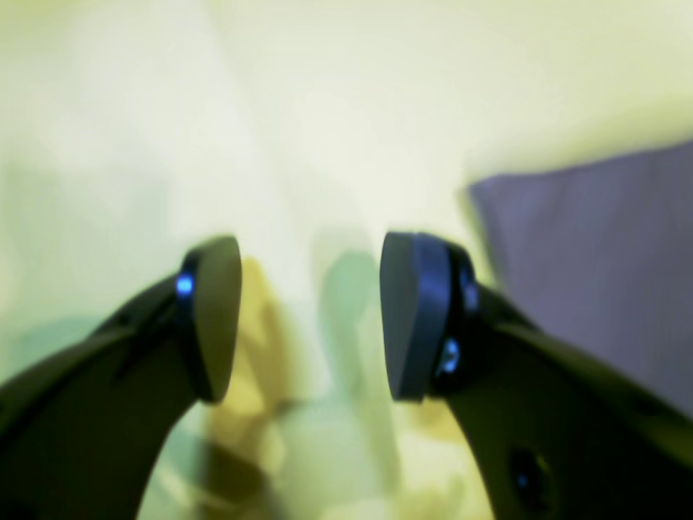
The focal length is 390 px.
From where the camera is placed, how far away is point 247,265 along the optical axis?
0.136 metres

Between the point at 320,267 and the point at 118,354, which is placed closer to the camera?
the point at 118,354

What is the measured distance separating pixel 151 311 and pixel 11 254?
79 mm

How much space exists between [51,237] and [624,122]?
23.1 cm

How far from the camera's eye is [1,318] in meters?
0.117

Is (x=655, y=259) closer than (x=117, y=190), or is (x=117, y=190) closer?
(x=117, y=190)

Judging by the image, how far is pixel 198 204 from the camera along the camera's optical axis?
5.22 inches

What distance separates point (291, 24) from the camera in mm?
142

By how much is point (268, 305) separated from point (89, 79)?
95mm

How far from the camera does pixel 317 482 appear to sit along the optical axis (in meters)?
0.138

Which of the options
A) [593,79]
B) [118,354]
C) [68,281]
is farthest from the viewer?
[593,79]

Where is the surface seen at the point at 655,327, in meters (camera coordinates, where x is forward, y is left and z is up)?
(0.178, -0.134, -0.030)

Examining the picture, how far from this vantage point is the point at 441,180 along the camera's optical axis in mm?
155

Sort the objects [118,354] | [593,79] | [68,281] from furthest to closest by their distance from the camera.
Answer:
[593,79]
[68,281]
[118,354]

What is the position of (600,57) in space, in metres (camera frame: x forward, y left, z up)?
(0.177, -0.110, 0.088)

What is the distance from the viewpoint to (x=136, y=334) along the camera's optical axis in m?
0.072

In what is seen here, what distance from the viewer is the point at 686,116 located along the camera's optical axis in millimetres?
190

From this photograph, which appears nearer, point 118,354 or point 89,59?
point 118,354

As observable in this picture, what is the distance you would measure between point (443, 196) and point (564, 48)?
0.285 feet

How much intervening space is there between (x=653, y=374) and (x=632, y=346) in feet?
0.055

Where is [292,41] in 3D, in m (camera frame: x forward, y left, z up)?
(0.142, 0.020, 0.079)

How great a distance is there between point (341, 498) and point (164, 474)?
62mm

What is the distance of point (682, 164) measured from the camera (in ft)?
0.612
